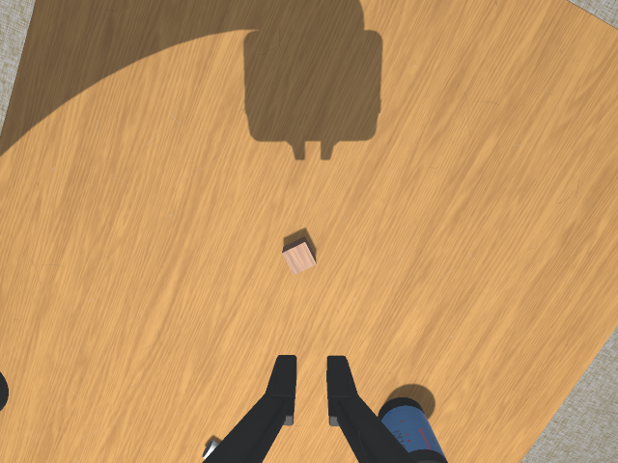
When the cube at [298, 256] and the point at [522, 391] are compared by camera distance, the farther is the point at [522, 391].
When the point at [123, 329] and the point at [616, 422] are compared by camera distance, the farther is the point at [616, 422].
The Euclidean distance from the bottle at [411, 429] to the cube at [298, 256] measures 23.3 centimetres.
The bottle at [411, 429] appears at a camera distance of 37.0 centimetres.
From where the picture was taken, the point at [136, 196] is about 36.2 centimetres away.
